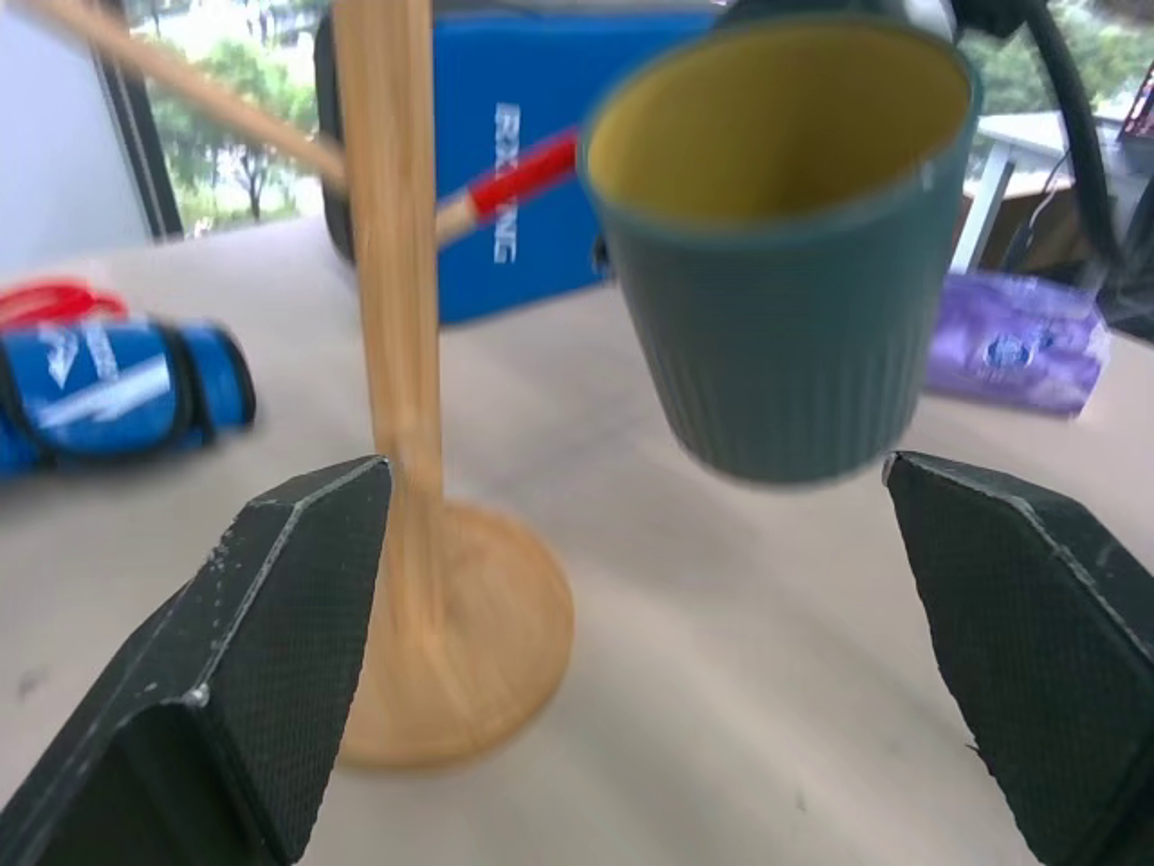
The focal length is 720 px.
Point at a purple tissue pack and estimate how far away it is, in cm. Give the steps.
Position in the image: (1019, 341)
Edges: (1010, 404), (1031, 278)
Size in the image = √((1031 − 1010)² + (404 − 278)²) = 128 px
Real size ≈ 8.1 cm
Depth = focal length × real size ÷ size in the image = 720 × 8.1 ÷ 128 = 45.6 cm
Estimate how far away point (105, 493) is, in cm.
33.2
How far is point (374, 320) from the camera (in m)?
0.201
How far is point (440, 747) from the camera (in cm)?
23.6
